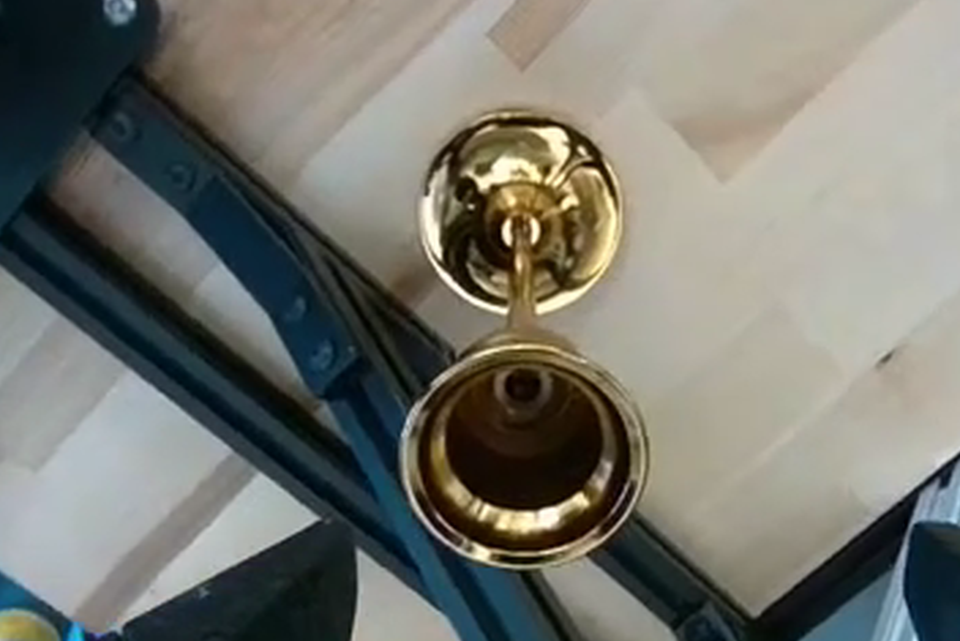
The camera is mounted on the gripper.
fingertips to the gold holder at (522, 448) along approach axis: 1.8 cm
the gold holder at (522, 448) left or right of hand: left
